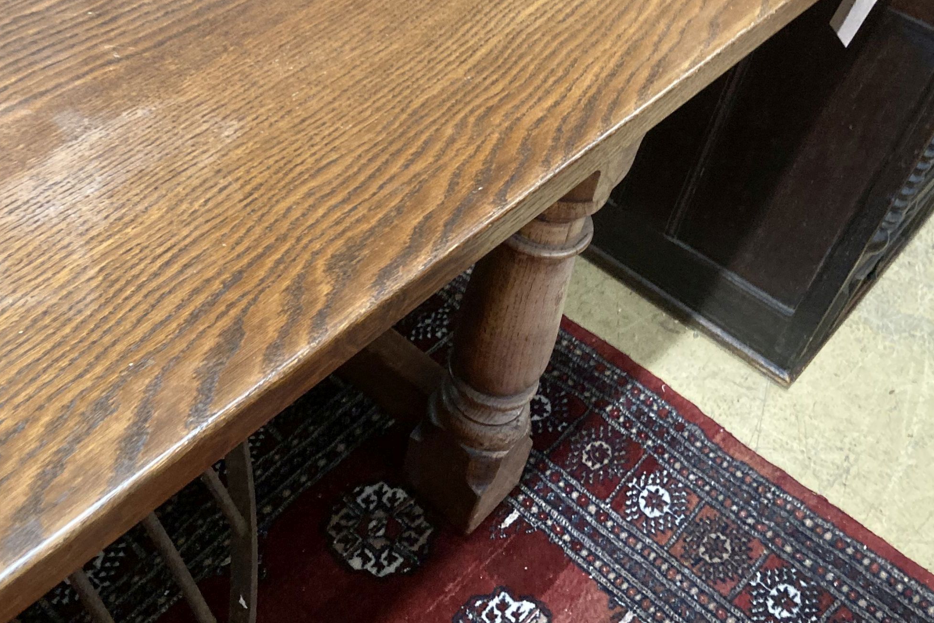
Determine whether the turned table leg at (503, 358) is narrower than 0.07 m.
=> no
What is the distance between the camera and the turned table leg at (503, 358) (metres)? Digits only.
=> 1.88
